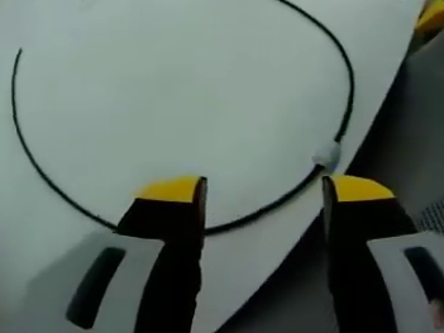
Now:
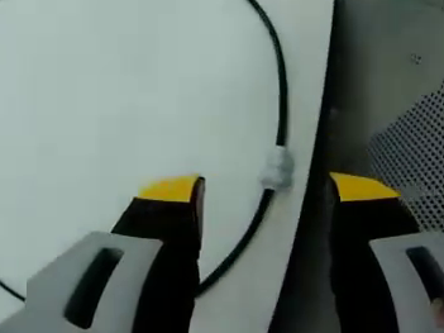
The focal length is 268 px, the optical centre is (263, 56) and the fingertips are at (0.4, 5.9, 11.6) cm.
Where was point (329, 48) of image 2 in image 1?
[388, 93]
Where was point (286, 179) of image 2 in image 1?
[334, 162]
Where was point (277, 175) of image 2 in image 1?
[329, 157]
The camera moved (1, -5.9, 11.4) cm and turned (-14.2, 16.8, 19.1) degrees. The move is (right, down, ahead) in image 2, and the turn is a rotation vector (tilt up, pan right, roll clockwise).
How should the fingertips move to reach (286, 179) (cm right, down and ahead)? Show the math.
Same point in image 1: (334, 162)
Lens distortion: significant, but it mostly cancels in the depth
Corrected for the turn = (334, 162) rotated by (14.2, -16.8, -19.1) degrees = (270, 75)
Shift in y = 75 − 179 = -104 px
Pixels from centre = 75 − 56 = 19 px
Depth = (focal length × move down − pixels from centre × move ahead) ÷ shift = (268 × (-5.9) − 19 × 11.4) ÷ (-104) = (-1581.2 − 216.6) ÷ (-104) = -1797.8 ÷ (-104) = 17.3 cm
Right of the camera ≈ 1.6 cm
Down from the camera ≈ 8.5 cm
Offset = (right, down, depth) − fingertips = (1.6, 8.5, 17.3) − (0.4, 5.9, 11.6) = (1.2, 2.6, 5.7) cm
Between the fingers? no
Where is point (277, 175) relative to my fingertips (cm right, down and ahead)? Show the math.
Same point in image 1: (329, 157)
Lens distortion: small
Corrected for the turn = (329, 157) rotated by (14.2, -16.8, -19.1) degrees = (265, 73)
Shift in y = 73 − 175 = -102 px
Pixels from centre = 73 − 56 = 17 px
Depth = (focal length × move down − pixels from centre × move ahead) ÷ shift = (268 × (-5.9) − 17 × 11.4) ÷ (-102) = (-1581.2 − 193.8) ÷ (-102) = -1775 ÷ (-102) = 17.4 cm
Right of the camera ≈ 1.0 cm
Down from the camera ≈ 8.3 cm
Offset = (right, down, depth) − fingertips = (1.0, 8.3, 17.4) − (0.4, 5.9, 11.6) = (0.6, 2.4, 5.8) cm
Between the fingers? no
